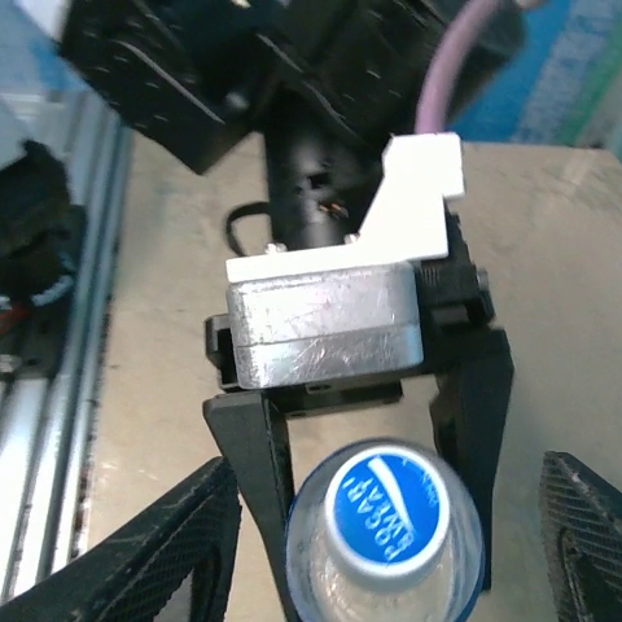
Operator: How far away along the pointing direction is the blue-topped cap from the gripper fingertips (centimetres)? Leave out the unit.
Robot: 1.1
Operator: How far away along the pointing direction is the blue-labelled bottle from the gripper fingertips (centimetres)? Leave out the unit.
Robot: 0.7
Operator: How far is the blue-labelled bottle displaced sideways from the gripper fingers (centimetres)? Leave out the unit. Positive means left.
Robot: +0.1
Operator: If I want the fingers aimed exactly at the blue-topped cap, how do I shift them without going forward (centimetres)? Leave out the unit. Count left and up as positive.
Robot: (+0.1, -1.8)
